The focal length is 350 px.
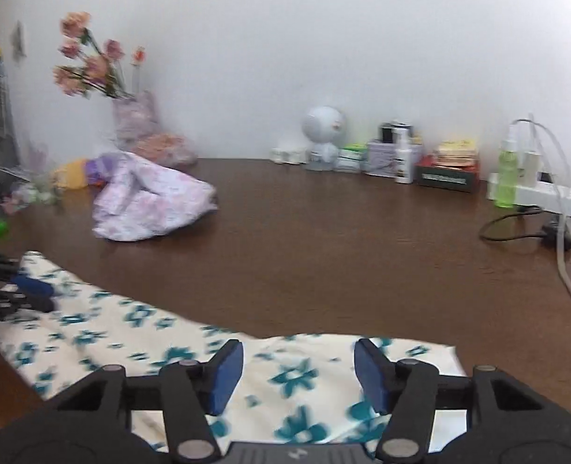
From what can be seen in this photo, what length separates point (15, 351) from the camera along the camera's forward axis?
0.842ft

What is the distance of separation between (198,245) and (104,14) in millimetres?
1242

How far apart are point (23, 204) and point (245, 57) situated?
6.567 feet

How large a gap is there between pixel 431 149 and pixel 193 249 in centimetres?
48.7

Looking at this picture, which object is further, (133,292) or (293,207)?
(293,207)

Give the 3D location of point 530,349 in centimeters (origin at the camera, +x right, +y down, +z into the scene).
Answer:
(19.3, 8.8, 21.4)

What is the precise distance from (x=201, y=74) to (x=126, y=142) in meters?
0.31

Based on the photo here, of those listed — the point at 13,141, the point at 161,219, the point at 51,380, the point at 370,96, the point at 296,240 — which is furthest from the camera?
the point at 13,141

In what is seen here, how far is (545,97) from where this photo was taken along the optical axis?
1.502ft

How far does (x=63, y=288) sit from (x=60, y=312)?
0.146ft

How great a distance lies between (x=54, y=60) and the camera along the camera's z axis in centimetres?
147.9

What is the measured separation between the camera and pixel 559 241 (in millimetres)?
330

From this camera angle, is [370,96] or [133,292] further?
[370,96]

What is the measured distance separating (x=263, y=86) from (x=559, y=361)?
811mm

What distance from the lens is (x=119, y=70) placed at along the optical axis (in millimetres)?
955

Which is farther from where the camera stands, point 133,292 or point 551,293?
point 133,292

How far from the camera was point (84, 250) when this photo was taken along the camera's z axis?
1.622 ft

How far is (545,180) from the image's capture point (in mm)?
480

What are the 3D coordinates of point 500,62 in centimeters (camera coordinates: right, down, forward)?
(37.6, -31.4, 48.5)

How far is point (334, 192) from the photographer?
1.903ft

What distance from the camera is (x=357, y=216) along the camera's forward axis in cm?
47.6

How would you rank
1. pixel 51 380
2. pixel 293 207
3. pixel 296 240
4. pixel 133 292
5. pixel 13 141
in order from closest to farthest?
pixel 51 380 < pixel 133 292 < pixel 296 240 < pixel 293 207 < pixel 13 141

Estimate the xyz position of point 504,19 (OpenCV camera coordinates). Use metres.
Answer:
(0.376, -0.387, 0.442)
